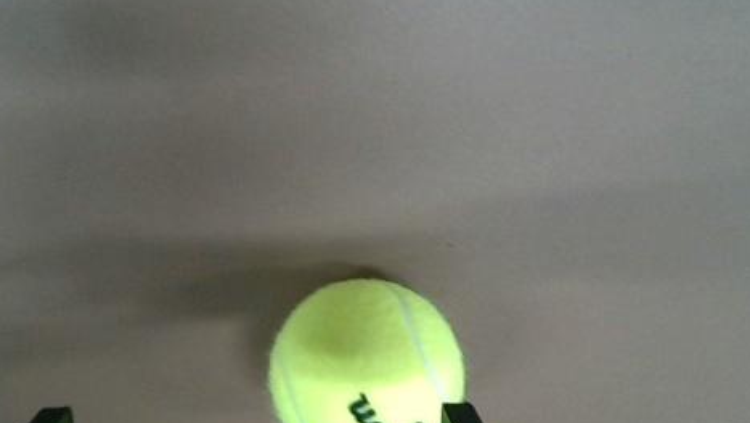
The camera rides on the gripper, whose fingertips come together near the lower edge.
finger alignment to the yellow-green tennis ball at <365, 356> - right: 32 millimetres; up: 3 millimetres
gripper advance to level with the yellow-green tennis ball at <365, 356> - 34 millimetres
